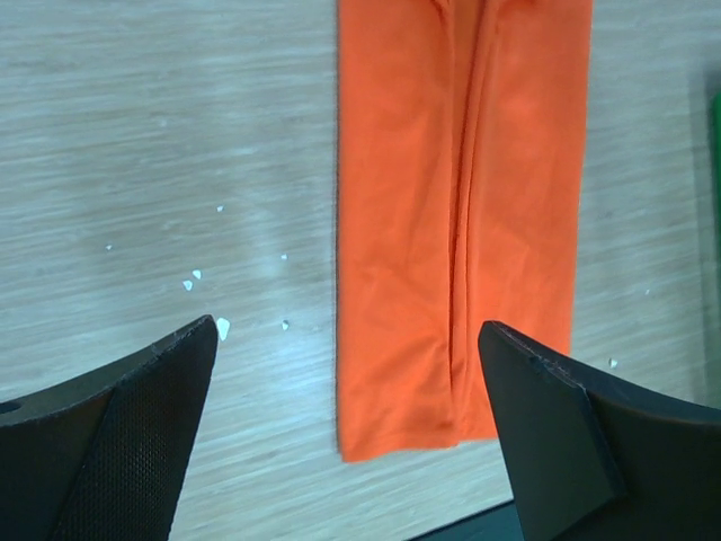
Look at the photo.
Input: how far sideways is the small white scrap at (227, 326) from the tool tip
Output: The horizontal offset in the image from the tool tip to the small white scrap at (227, 326) is 9.9 cm to the left.
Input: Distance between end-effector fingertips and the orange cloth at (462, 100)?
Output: The separation between the fingertips and the orange cloth at (462, 100) measures 28.9 cm.
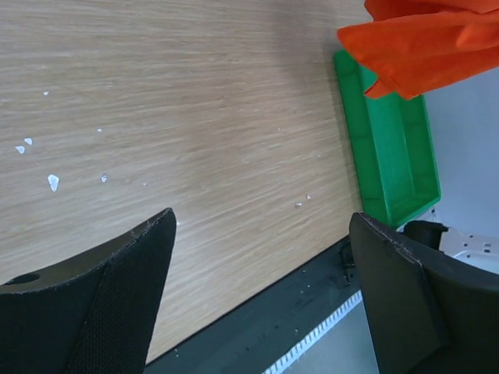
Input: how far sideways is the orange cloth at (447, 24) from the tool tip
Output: The horizontal offset in the image from the tool tip to the orange cloth at (447, 24) is 18.9 cm to the right.
